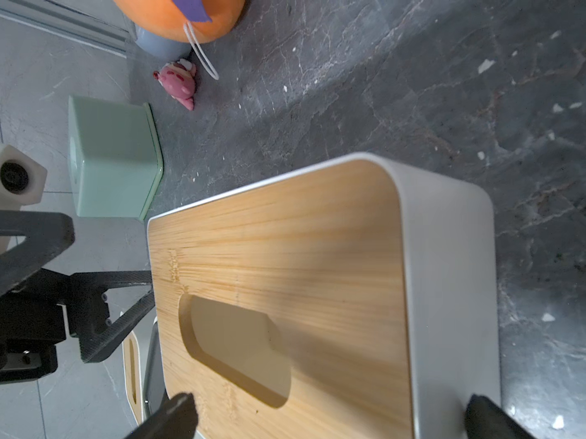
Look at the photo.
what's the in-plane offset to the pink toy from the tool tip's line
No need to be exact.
18 centimeters to the left, 11 centimeters up
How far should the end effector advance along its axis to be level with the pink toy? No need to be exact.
30 centimeters
